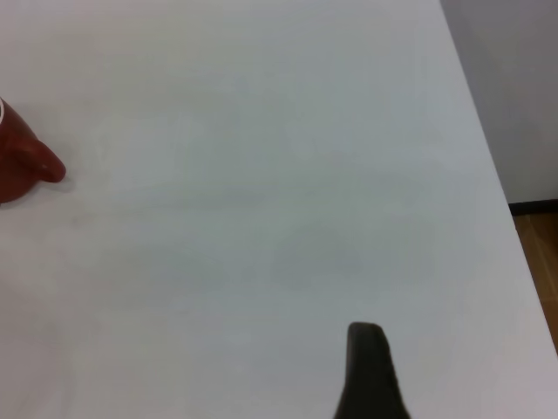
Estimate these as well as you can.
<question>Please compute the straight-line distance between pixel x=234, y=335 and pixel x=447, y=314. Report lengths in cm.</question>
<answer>19.1 centimeters</answer>
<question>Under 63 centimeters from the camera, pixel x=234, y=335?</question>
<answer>yep</answer>
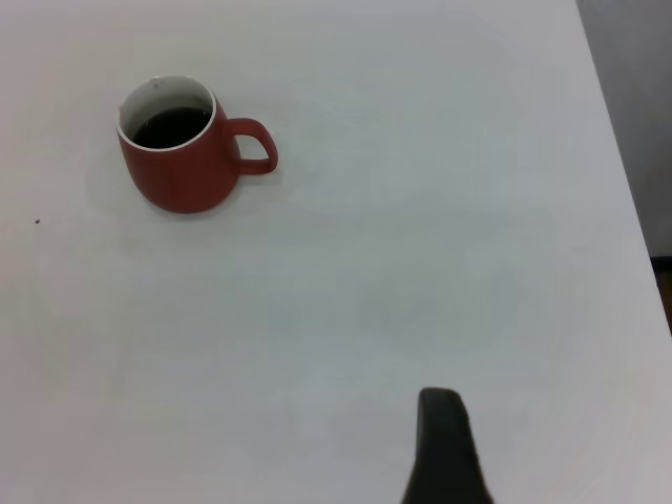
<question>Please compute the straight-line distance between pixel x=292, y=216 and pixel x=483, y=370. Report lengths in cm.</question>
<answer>20.2 centimeters</answer>
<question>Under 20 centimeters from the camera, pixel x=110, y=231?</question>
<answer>nope</answer>
